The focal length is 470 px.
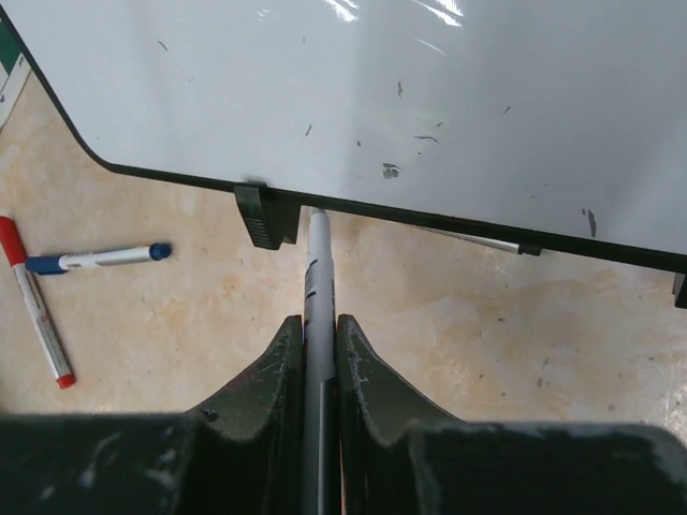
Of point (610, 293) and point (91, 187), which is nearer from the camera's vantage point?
point (610, 293)

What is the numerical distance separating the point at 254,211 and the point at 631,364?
15.1cm

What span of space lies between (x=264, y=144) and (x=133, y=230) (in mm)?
158

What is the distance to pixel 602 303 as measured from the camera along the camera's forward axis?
0.168 metres

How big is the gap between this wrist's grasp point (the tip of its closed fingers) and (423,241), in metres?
0.070

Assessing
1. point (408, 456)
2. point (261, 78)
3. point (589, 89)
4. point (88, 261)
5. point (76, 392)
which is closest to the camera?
point (408, 456)

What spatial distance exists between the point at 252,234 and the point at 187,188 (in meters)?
0.087

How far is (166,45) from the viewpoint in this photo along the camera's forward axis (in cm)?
16.2

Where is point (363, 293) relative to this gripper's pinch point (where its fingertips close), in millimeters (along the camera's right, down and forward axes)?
(15, -5, 65)

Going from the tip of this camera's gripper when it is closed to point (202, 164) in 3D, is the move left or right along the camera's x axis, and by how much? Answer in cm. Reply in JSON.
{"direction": "left", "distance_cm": 5.3}

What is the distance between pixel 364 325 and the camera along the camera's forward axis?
0.701 ft

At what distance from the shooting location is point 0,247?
0.364 meters

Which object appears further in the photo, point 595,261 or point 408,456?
point 595,261

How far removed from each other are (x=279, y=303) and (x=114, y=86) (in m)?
0.123

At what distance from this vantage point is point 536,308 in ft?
0.586

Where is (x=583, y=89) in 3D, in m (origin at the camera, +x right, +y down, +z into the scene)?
(0.059, -0.041, 0.114)

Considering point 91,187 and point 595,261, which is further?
point 91,187

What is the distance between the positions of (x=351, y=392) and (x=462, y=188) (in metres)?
0.084

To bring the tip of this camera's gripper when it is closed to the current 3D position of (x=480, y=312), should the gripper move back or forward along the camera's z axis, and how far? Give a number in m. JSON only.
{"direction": "forward", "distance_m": 0.040}

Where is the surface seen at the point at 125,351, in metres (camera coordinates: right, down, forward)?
(-0.142, 0.061, 0.297)

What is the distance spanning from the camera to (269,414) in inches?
2.74

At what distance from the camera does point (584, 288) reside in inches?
6.71

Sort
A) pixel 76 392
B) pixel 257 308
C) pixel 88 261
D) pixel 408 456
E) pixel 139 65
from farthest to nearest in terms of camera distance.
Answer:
pixel 76 392 > pixel 88 261 > pixel 257 308 > pixel 139 65 > pixel 408 456

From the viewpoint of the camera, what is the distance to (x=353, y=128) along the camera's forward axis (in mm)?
146

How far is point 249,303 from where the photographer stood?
0.245 m

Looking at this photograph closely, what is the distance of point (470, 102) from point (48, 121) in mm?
317

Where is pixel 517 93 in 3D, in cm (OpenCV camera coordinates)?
(4.5, -4.3, 12.1)
